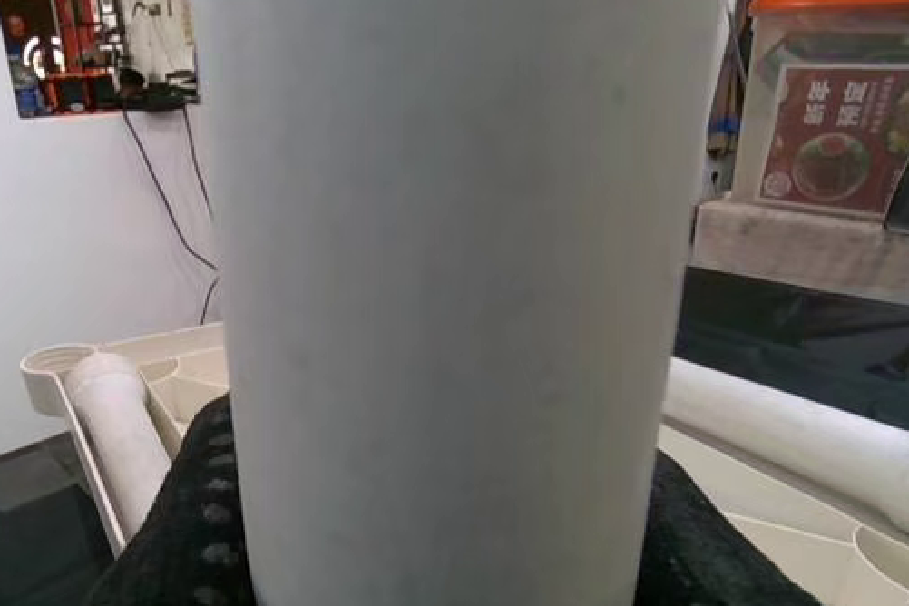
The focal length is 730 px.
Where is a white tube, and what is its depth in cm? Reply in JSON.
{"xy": [454, 126], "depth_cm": 4.8}
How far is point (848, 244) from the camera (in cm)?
82.9
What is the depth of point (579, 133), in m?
0.05
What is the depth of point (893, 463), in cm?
30.8
